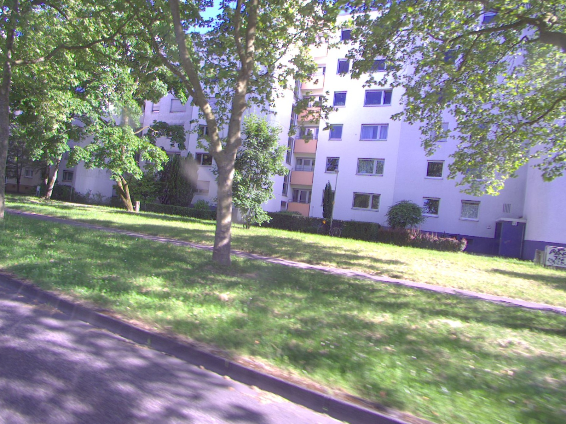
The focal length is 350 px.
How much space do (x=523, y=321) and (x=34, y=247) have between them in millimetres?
10407

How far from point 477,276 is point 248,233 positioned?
10620 millimetres

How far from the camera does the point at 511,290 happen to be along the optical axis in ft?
36.5

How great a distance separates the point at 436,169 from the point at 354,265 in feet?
71.0

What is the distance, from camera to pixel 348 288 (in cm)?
838

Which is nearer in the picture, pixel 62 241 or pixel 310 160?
pixel 62 241

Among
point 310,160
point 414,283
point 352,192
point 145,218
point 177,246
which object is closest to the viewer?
point 414,283

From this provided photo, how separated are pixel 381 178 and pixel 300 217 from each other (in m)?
7.77

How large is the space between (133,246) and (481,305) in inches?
376

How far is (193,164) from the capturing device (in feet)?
105

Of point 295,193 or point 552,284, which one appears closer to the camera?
point 552,284

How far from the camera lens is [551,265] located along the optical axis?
52.5 feet

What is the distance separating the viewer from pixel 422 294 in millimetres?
8627

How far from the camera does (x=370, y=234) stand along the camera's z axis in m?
23.4

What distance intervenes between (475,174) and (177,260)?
10919mm

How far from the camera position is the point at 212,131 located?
8375mm

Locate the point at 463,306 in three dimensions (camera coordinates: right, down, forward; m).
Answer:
(4.10, 2.06, 7.91)

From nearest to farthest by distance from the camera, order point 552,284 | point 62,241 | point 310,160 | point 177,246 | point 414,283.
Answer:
point 62,241
point 414,283
point 177,246
point 552,284
point 310,160

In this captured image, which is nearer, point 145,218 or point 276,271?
point 276,271

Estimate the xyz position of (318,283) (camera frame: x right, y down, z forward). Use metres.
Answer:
(0.84, 1.67, 8.34)

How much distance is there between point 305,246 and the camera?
15766 millimetres

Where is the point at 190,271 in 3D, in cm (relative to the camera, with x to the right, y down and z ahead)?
(-206, 128, 770)

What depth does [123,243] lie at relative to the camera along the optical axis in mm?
10635
